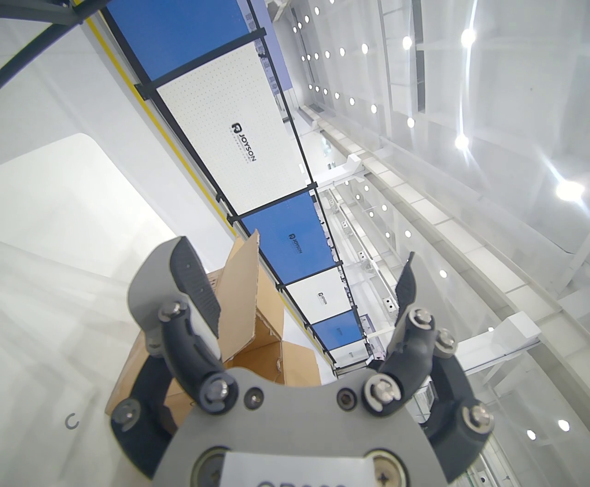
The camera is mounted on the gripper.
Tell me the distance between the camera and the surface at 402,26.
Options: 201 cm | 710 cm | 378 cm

378 cm

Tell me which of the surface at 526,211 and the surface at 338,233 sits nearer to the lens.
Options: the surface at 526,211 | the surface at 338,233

the surface at 526,211

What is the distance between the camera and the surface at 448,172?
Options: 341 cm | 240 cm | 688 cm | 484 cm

484 cm

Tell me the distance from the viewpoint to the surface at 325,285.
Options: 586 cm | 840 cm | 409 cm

409 cm

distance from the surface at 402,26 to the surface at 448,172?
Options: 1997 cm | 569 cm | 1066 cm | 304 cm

304 cm

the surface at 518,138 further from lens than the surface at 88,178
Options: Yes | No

Yes

